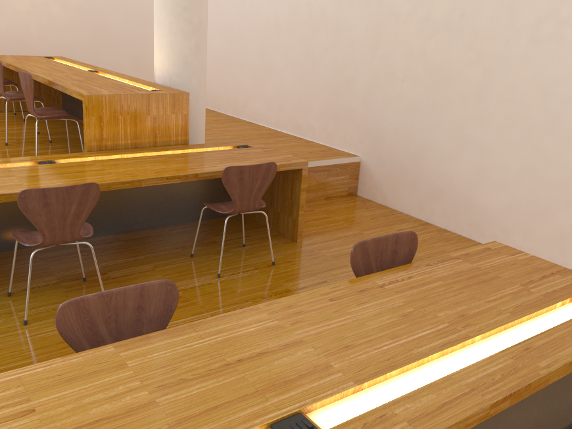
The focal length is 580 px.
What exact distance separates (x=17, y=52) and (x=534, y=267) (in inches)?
251

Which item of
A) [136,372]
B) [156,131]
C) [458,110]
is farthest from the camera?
[458,110]

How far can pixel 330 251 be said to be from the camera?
13.5ft

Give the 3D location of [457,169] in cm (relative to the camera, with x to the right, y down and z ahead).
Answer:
(135, -36, 456)

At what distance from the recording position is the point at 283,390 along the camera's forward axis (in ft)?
4.99

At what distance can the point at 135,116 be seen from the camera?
4.04m

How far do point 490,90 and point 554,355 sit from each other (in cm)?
287

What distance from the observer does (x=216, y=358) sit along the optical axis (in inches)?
64.6

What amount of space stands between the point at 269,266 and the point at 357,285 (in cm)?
167

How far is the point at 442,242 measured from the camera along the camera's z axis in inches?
175

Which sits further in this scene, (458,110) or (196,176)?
(458,110)

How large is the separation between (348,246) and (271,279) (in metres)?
0.85

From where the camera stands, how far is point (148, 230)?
4.27 metres

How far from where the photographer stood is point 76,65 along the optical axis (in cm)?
578

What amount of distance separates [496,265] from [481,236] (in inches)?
83.5

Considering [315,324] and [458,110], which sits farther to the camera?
[458,110]

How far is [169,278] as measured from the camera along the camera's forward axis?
3.52 metres

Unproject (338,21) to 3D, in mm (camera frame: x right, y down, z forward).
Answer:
(490, -1809, 5423)

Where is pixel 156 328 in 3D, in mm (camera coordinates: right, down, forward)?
(-420, 369, 1902)

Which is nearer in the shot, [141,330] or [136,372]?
[136,372]

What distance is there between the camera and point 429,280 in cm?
224

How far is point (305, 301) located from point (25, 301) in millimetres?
1847

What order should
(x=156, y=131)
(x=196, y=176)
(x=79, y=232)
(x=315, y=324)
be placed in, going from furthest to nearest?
1. (x=156, y=131)
2. (x=196, y=176)
3. (x=79, y=232)
4. (x=315, y=324)
